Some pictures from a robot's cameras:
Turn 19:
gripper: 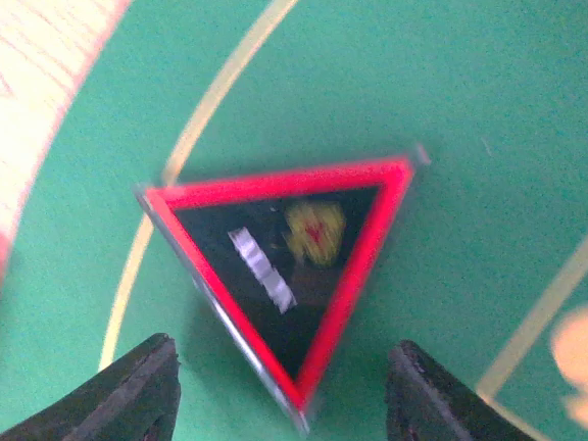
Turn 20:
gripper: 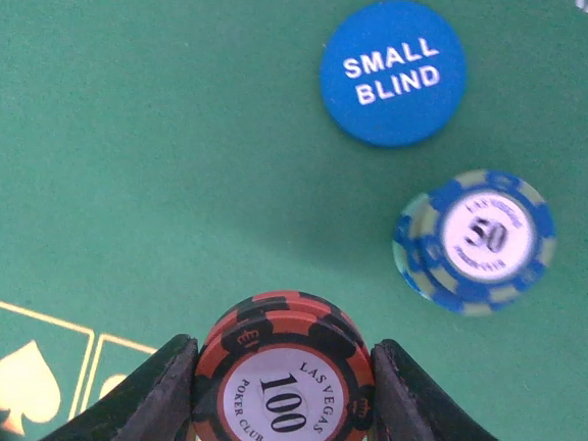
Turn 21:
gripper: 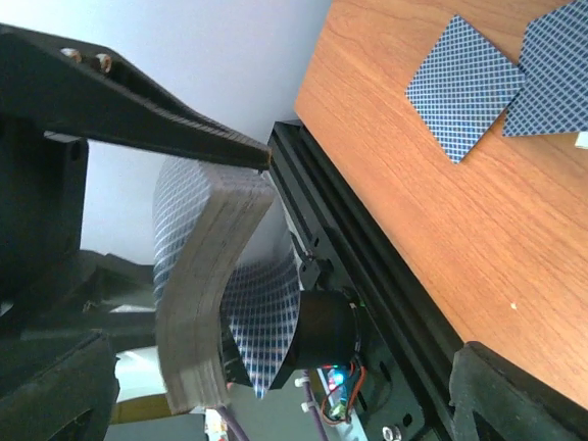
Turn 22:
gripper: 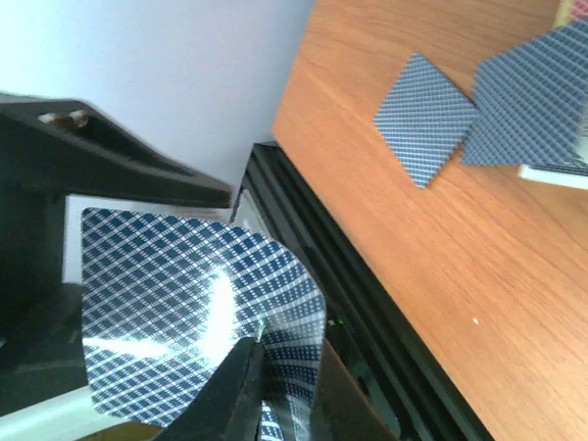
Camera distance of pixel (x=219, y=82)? Approx. 49.3 centimeters.
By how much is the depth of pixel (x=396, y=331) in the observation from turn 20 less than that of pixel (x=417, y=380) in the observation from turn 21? 13.1 centimeters.
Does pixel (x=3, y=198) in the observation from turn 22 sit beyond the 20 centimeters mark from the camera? No.
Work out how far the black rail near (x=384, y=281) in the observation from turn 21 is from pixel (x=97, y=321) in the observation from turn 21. Approx. 23.1 centimeters.
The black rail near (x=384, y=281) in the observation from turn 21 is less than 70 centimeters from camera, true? Yes.
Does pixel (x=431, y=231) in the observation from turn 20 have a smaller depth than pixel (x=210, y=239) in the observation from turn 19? No.
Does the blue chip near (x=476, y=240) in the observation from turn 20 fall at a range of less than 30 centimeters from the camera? Yes.
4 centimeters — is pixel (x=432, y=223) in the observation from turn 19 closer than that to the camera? No.
